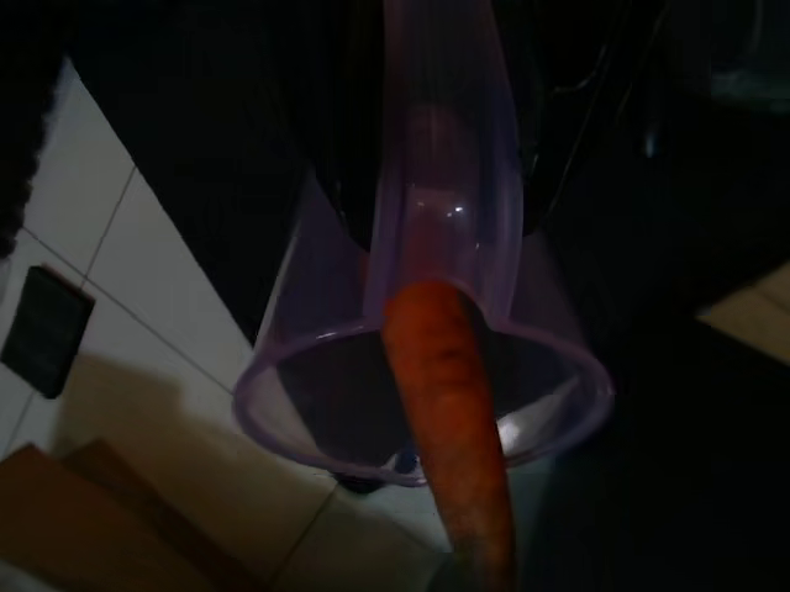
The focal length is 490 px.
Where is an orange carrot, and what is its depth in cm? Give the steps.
Pixel: (452, 418)
Endpoints: (417, 448), (498, 429)
Apparent span = √((498 − 417)² + (448 − 429)²) = 83 px
Actual span ≈ 1.4 cm
Distance from the camera = focal length × actual span / apparent span = 490 × 1.4 / 83 = 8.3 cm
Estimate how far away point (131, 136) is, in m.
0.846
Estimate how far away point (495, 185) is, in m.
0.080
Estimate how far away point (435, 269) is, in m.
0.079
